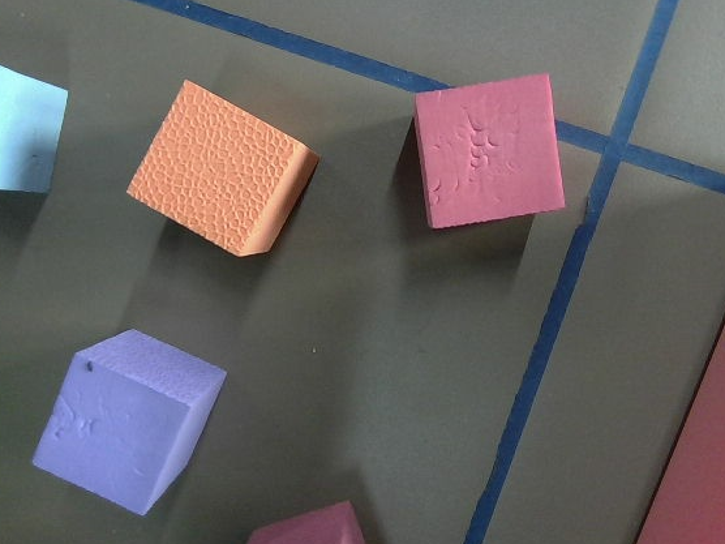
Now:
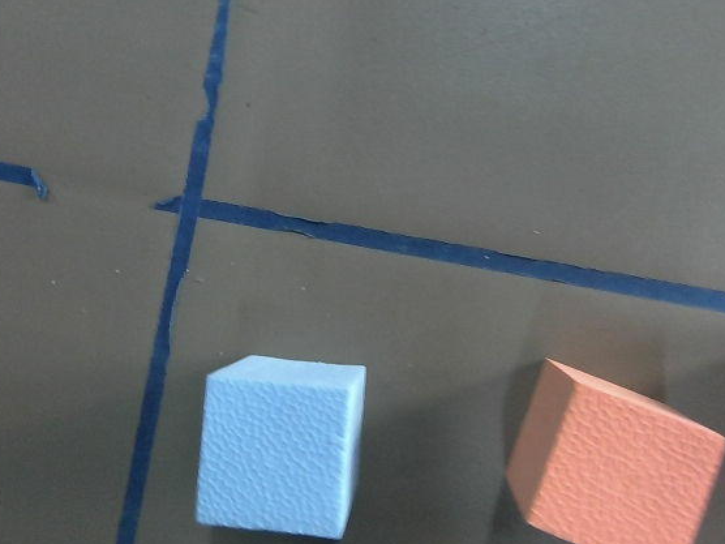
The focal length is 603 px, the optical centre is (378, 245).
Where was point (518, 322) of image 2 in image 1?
[205, 68]
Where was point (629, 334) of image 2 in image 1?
[298, 91]
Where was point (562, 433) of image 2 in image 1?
[166, 121]
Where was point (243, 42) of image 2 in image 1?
out of view
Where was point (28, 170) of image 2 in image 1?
out of view
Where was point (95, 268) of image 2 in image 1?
out of view
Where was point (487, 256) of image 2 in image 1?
[187, 5]
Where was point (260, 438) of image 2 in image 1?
out of view
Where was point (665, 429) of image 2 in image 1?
[252, 128]
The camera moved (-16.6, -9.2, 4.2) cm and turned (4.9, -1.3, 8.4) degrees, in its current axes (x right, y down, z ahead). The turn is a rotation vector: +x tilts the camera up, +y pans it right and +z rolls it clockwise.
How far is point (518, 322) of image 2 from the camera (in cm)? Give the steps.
Match in image 1: (205, 68)
Lens distortion: small
Corrected for the turn = (205, 68) rotated by (-4.9, 1.3, -8.4) degrees = (203, 149)
Disparity in x = 203 - 518 = -315 px
Pixels from centre = 203 - 378 = -175 px
Depth = (focal length * move right - pixels from centre * move ahead) / disparity = (603 * (-16.6) - (-175) * 4.2) / (-315) = (-10009.8 - (-735)) / (-315) = -9274.8 / (-315) = 29.4 cm
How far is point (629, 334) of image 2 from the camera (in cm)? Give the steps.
Match in image 1: (298, 91)
Lens distortion: small
Corrected for the turn = (298, 91) rotated by (-4.9, 1.3, -8.4) degrees = (296, 157)
Disparity in x = 296 - 629 = -333 px
Pixels from centre = 296 - 378 = -82 px
Depth = (focal length * move right - pixels from centre * move ahead) / disparity = (603 * (-16.6) - (-82) * 4.2) / (-333) = (-10009.8 - (-344.4)) / (-333) = -9665.4 / (-333) = 29.0 cm
